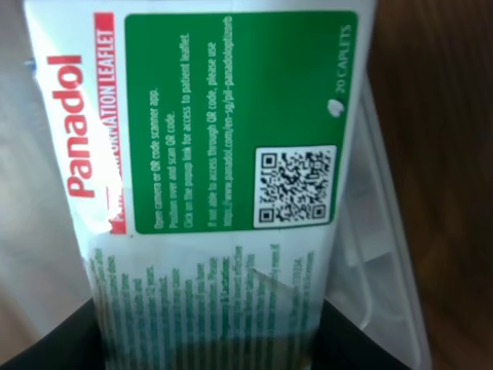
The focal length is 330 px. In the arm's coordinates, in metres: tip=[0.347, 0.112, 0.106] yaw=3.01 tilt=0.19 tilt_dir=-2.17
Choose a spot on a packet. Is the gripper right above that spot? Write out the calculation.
Packet: pixel (201, 90)
Where the gripper would land: (193, 190)
Gap right in the image ~ -0.004 m
Gap up in the image ~ 0.059 m
Image right, in the arm's axes = (cos(yaw), sin(yaw)) = (cos(3.01), sin(3.01)) = (-0.991, 0.131)
Image up, in the arm's axes = (-sin(yaw), cos(yaw)) = (-0.131, -0.991)
Move = gap right * image right + gap up * image up = -0.004 * (-0.991, 0.131) + 0.059 * (-0.131, -0.991) = (-0.004, -0.059) m
Target = tip + move = (0.347, 0.112) + (-0.004, -0.059) = (0.343, 0.053) m
Distance to move = sqrt((-0.004)**2 + (-0.059)**2) = 0.059 m
Lined up (within 0.02 m)? 0.059 >= 0.02, so no
